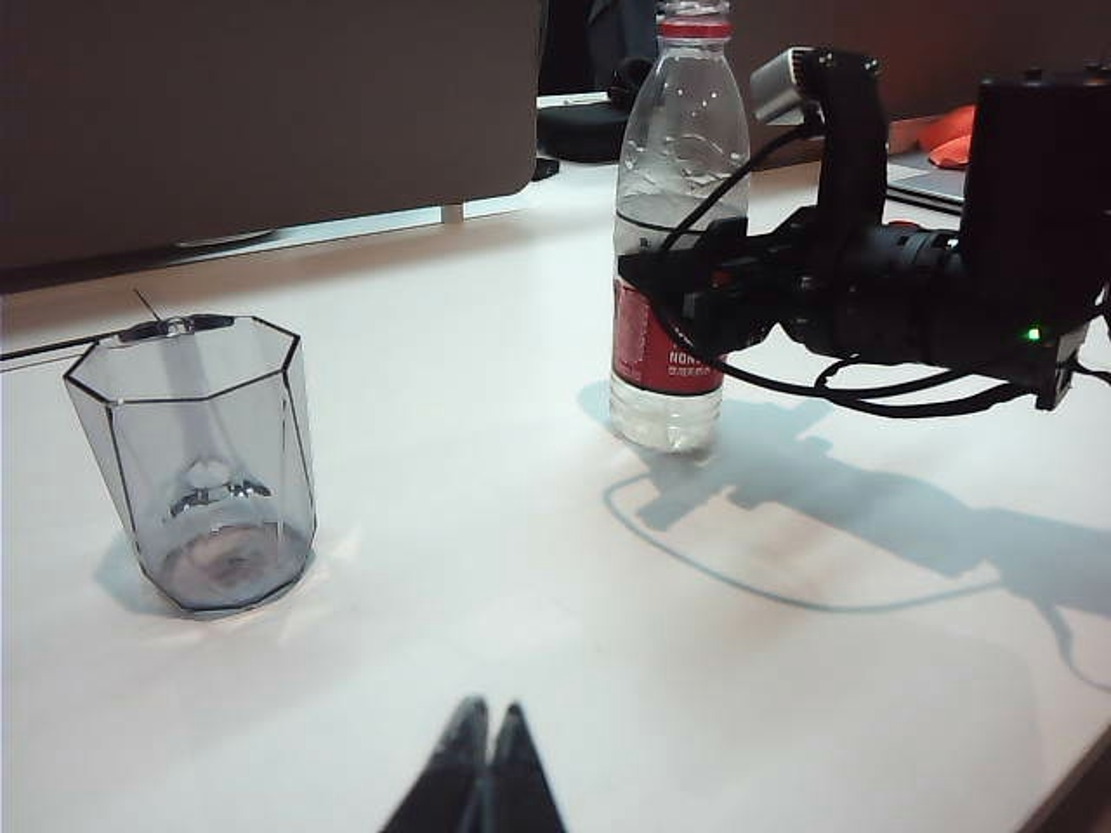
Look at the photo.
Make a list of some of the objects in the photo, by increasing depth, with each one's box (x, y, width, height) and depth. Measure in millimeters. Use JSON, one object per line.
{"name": "clear plastic cup", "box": [64, 314, 252, 300], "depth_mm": 276}
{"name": "laptop", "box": [887, 149, 78, 66], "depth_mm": 977}
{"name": "orange object", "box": [929, 134, 43, 34], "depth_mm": 1040}
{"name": "orange object", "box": [918, 106, 58, 45], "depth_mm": 1112}

